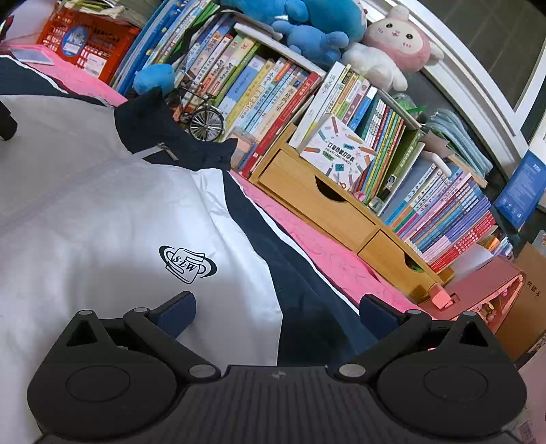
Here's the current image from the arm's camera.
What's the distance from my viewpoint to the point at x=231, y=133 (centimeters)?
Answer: Somewhere near 42.3cm.
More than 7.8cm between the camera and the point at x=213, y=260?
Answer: Yes
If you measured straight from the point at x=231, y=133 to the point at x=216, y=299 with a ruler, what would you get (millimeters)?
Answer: That's roughly 351mm.
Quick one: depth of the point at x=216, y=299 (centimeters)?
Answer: The point at x=216, y=299 sits about 15.4cm away.
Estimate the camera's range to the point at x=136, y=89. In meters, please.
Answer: It's about 0.340m away.
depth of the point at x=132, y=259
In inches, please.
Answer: Approximately 5.3in.
